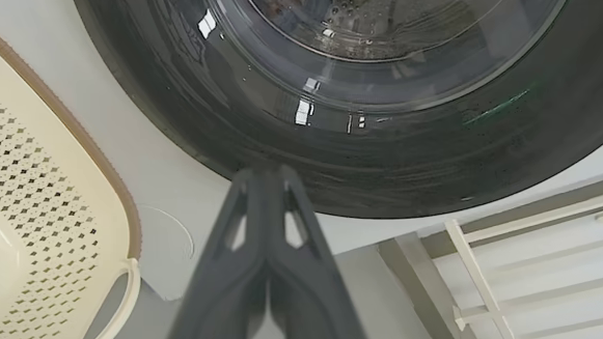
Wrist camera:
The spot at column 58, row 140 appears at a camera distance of 18.6 inches.
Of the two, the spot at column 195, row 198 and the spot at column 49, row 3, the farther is the spot at column 195, row 198.
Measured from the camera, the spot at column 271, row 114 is 17.2 inches away.
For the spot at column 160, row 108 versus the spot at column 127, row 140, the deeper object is the spot at column 127, row 140.
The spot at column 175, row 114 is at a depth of 16.7 inches.
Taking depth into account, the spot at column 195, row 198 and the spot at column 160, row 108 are 6.0 inches apart.
